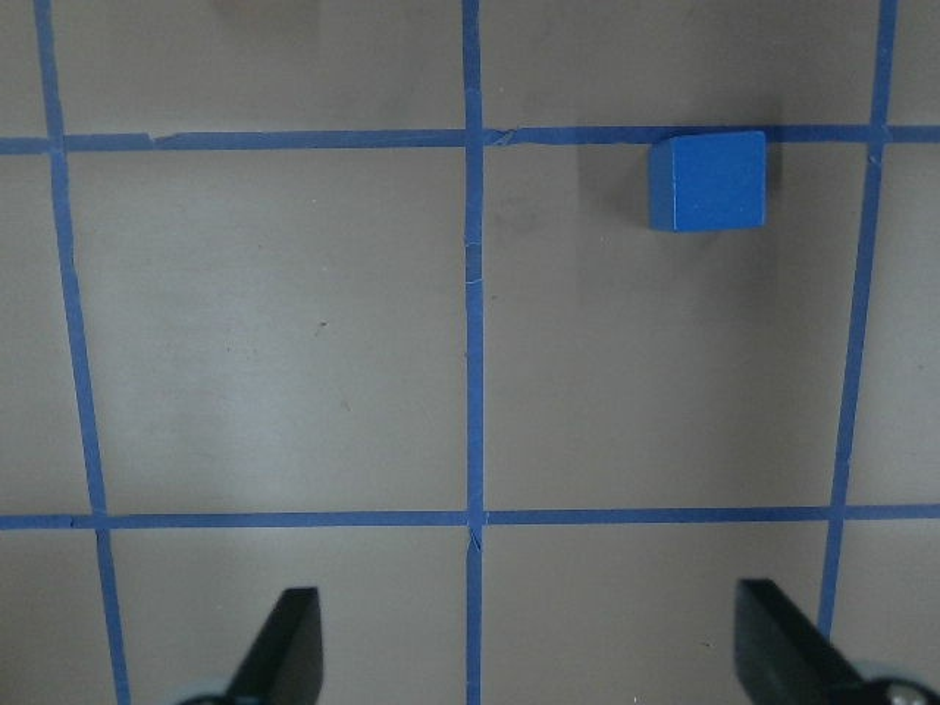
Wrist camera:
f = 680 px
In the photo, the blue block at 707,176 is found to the right of the gripper.
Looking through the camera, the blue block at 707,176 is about 0.357 m away.
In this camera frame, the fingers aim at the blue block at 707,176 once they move up.
